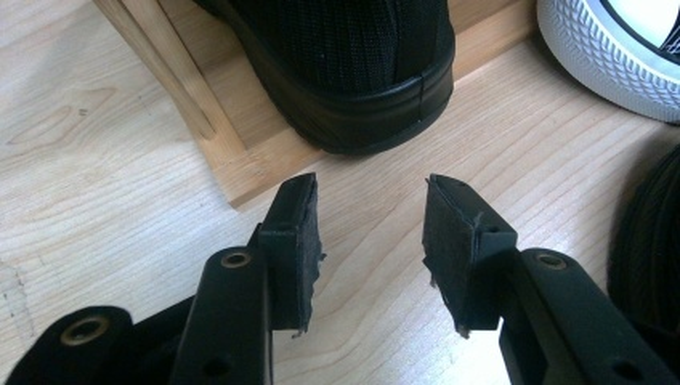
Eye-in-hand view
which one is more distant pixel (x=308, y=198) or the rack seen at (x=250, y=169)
the rack seen at (x=250, y=169)
